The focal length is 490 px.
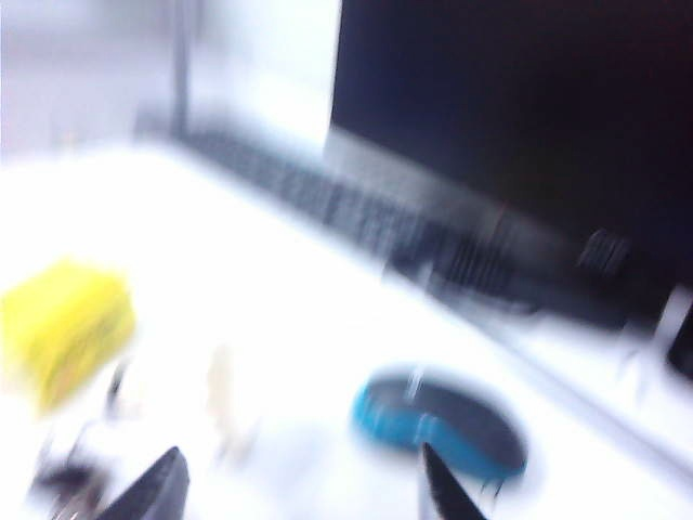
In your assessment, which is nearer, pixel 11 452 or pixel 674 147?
pixel 11 452

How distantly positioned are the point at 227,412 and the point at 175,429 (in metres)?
0.028

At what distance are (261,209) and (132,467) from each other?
294mm

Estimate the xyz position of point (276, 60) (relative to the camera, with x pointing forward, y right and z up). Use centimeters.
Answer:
(65.4, -10.1, 26.2)

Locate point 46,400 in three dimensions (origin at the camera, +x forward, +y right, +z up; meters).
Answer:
(0.252, -0.157, -0.072)

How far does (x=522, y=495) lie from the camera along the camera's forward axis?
0.251m

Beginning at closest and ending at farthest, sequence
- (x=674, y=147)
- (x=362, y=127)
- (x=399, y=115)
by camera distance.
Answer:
(x=674, y=147), (x=399, y=115), (x=362, y=127)

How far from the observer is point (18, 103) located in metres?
0.653

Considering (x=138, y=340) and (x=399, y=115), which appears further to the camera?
(x=399, y=115)

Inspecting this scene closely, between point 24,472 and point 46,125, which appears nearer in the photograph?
point 24,472

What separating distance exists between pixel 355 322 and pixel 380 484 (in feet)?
0.418

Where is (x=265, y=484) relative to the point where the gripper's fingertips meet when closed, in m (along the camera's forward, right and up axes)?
(0.146, -0.034, -0.073)

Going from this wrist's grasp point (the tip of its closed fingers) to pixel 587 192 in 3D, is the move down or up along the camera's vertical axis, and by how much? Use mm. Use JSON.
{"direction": "up", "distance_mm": 78}

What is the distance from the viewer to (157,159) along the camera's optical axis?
0.572 m

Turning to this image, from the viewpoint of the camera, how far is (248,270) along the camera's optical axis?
399 millimetres

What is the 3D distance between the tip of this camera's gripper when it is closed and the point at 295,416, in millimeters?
192

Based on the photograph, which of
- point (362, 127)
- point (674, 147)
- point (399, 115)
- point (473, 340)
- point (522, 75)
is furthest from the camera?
point (362, 127)

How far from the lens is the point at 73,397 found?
0.896ft

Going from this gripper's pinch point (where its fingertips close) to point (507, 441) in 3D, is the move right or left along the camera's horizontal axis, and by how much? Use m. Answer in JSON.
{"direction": "right", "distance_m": 0.087}

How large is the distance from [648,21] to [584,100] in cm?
4.9

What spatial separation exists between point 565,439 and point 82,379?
0.909 ft

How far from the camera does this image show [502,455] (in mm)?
246

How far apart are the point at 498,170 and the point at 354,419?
19.6 cm

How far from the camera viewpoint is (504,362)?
330 mm

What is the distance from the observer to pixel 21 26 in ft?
2.058

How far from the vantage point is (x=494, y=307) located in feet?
1.238

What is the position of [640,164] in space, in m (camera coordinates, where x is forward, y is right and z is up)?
(0.277, 0.161, 0.053)
